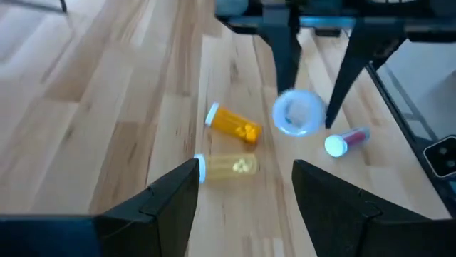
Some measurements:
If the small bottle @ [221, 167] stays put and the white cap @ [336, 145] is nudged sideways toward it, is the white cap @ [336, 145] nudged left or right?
left
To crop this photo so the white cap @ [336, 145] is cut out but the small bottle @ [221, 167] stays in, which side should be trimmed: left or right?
right
